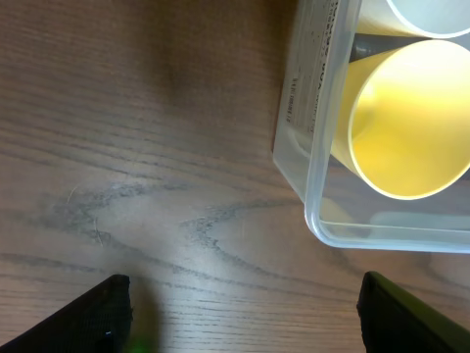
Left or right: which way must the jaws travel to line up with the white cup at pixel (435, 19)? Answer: Right
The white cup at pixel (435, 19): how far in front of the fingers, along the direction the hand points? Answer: Around 0.09 m
